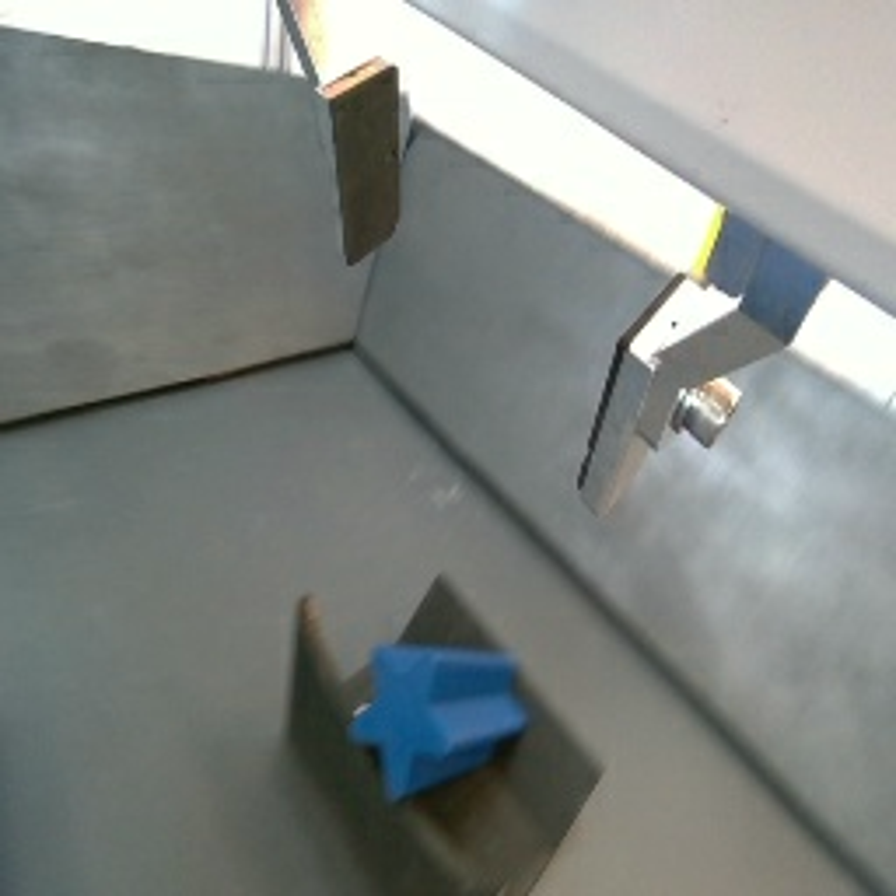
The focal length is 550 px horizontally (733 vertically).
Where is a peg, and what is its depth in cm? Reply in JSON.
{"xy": [439, 712], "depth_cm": 21.0}
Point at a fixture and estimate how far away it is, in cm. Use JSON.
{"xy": [498, 827], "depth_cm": 26.9}
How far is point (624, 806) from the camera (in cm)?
30.3
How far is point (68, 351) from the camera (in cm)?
39.0
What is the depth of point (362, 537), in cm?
39.0
